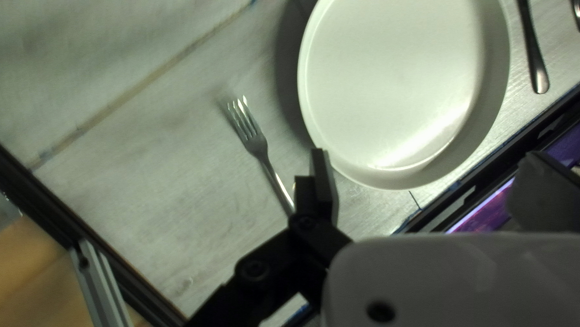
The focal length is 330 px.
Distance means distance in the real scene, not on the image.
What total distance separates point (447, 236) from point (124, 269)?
1.100 ft

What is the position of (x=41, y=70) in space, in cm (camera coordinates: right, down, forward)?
(-21.1, -7.9, 27.7)

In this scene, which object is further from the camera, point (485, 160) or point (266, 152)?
point (485, 160)

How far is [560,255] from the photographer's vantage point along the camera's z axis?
7.5cm

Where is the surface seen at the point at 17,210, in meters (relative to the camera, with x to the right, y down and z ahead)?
(-0.245, 0.042, 0.294)

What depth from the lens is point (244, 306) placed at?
88 millimetres

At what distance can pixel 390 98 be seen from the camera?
362 mm

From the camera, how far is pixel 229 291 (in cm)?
9.3

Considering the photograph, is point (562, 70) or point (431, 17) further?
point (562, 70)

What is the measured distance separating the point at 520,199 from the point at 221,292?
0.436 ft

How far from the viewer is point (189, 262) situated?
0.35 metres

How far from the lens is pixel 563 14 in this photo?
394 millimetres

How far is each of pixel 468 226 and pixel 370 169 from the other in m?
0.18

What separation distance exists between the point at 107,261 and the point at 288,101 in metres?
0.24

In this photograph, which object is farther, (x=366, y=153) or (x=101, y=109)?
(x=366, y=153)

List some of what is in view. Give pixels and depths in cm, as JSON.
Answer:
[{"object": "plate", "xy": [398, 90], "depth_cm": 36.2}, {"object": "fork", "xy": [254, 136], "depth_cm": 33.6}]

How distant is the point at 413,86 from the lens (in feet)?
1.20

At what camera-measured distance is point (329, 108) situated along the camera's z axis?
0.34 metres
